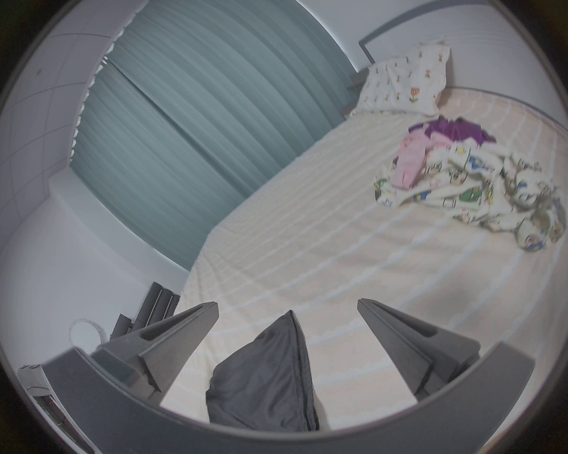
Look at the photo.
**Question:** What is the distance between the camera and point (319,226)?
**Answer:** 45.0 cm

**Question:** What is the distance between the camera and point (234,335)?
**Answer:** 38.0 cm

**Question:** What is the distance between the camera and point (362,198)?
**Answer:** 40.1 cm

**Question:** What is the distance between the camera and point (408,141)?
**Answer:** 32.9 cm

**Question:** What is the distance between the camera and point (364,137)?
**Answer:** 60.7 cm

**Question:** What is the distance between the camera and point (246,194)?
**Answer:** 158.6 cm

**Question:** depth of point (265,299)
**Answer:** 40.1 cm

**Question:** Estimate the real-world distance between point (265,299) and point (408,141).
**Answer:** 61.6 cm

